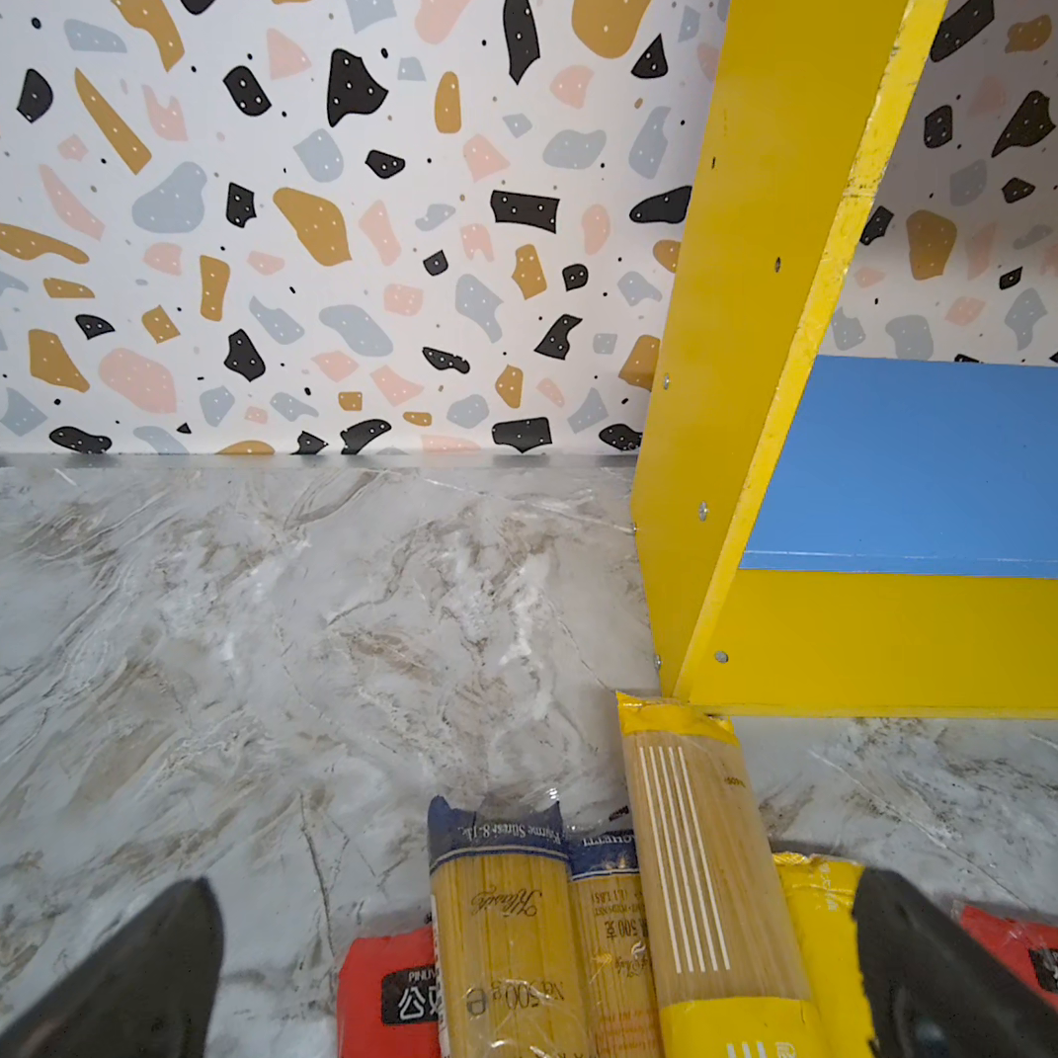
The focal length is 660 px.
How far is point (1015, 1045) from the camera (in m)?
0.06
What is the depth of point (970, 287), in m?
0.59
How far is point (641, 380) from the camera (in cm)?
62.1
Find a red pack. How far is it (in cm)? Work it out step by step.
Pixel: (386, 982)
Edge pixels: (337, 1015), (440, 1015)
Size in the image = 440 - 337 = 103 px
Real size: about 4.7 cm
Depth = focal length * real size / size in the image = 660 * 4.7 / 103 = 30.1 cm
